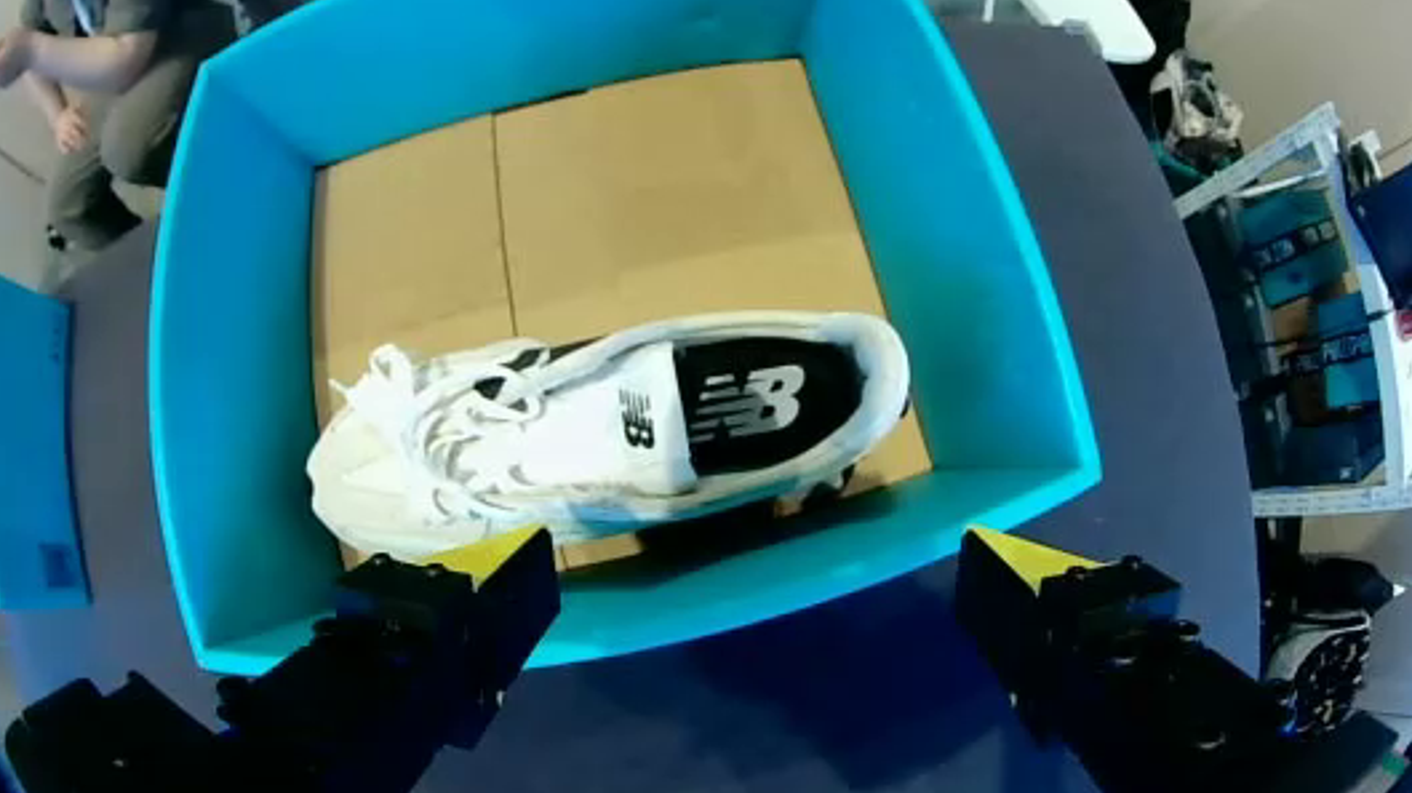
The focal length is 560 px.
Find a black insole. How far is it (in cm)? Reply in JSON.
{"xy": [764, 396], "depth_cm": 25.8}
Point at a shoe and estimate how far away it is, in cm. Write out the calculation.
Pixel: (676, 420)
Edge pixels: (600, 340), (619, 531)
Span in the image = √((619 - 600)² + (531 - 340)²) = 192 px
Physical span ≈ 6.8 cm
Distance = focal length · physical span / span in the image = 560 · 6.8 / 192 = 19.8 cm
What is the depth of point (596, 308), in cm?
30.3
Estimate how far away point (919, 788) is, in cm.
25.9
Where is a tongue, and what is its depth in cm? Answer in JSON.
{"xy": [609, 433], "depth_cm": 19.0}
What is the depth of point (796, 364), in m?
0.258
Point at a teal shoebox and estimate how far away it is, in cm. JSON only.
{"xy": [569, 6], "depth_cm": 25.6}
